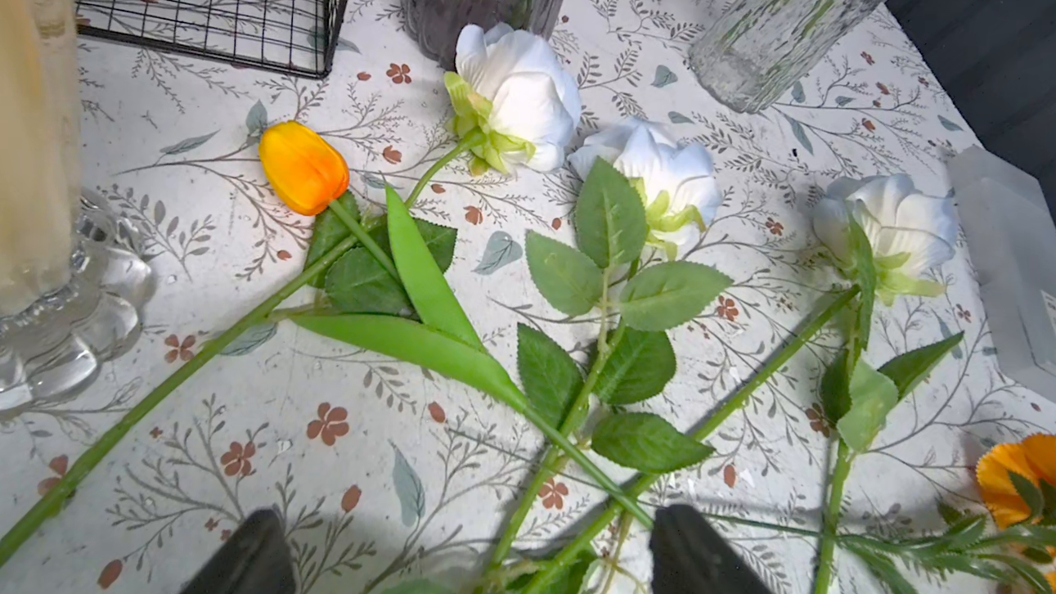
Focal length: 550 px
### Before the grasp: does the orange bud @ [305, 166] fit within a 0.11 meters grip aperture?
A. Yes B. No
A.

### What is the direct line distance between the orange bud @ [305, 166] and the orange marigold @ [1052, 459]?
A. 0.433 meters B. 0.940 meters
A.

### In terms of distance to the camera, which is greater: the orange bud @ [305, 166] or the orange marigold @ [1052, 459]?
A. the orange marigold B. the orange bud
A.

